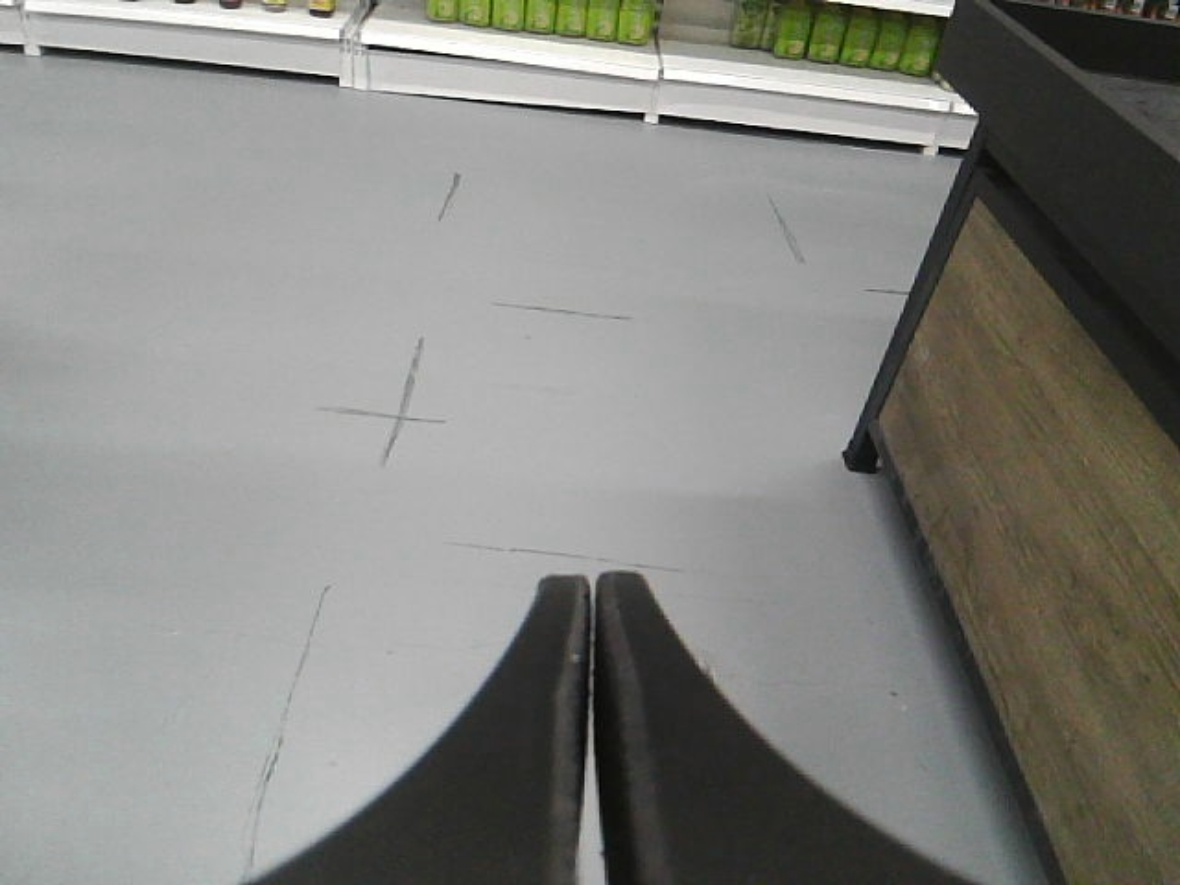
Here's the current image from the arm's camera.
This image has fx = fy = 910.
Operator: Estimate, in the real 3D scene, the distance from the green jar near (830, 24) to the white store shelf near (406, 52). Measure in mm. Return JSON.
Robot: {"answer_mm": 1362}
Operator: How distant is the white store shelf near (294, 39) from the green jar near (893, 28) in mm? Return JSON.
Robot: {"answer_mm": 1889}
